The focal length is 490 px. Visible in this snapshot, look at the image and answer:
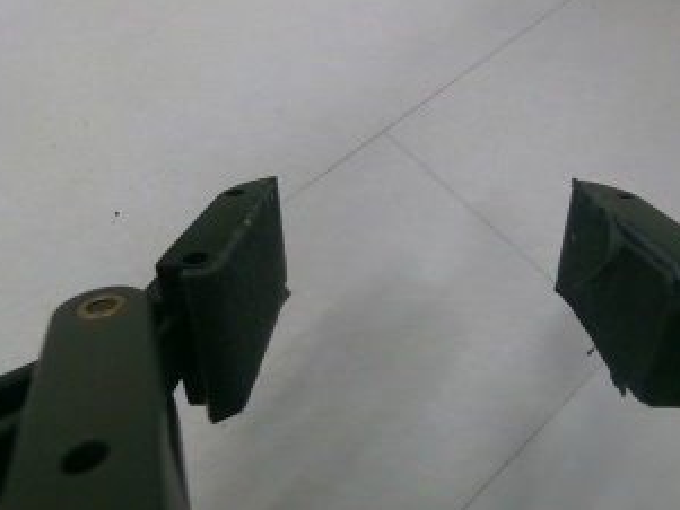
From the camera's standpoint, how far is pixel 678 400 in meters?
0.07

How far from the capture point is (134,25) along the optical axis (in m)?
0.19

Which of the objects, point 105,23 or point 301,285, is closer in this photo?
point 301,285

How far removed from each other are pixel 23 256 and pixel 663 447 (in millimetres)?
180

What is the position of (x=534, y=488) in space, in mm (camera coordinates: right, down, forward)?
(45, 54, 108)

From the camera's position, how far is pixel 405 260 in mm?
137

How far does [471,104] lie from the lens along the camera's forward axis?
159 millimetres

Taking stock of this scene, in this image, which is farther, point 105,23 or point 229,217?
point 105,23

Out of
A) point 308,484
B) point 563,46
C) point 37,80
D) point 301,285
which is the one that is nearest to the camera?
point 308,484

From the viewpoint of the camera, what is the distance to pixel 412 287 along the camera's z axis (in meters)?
0.13

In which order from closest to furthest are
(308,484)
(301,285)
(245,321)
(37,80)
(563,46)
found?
(245,321), (308,484), (301,285), (563,46), (37,80)

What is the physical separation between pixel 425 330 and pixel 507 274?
0.092ft

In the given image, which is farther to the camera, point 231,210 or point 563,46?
point 563,46

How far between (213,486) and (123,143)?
11.2 cm

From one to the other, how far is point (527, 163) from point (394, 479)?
0.10 metres

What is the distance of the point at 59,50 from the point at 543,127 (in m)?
0.17

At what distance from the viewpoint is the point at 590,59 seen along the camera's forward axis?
0.528 feet

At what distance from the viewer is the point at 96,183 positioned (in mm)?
162

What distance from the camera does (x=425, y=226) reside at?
14.1cm

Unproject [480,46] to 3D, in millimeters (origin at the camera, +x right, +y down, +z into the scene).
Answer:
(50, -74, 171)

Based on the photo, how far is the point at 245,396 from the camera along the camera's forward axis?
3.61 inches

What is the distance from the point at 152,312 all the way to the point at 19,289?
3.59 inches

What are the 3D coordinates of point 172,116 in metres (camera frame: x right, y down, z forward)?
(-0.055, -0.046, 0.171)
